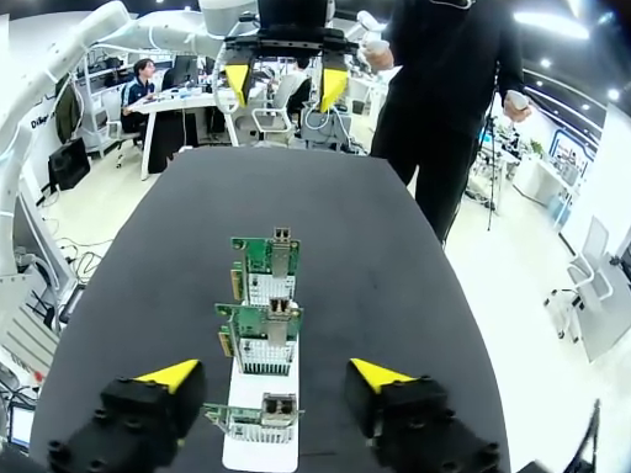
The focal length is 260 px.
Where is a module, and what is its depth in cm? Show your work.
Position in the image: (264, 276)
Edges: (233, 266), (297, 266)
Size in the image = 297 - 233 = 64 px
Actual size ≈ 6.5 cm
Distance = focal length · actual size / size in the image = 260 · 6.5 / 64 = 26.4 cm
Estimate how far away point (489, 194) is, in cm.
244.0
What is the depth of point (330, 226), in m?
0.492
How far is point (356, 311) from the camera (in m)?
0.363
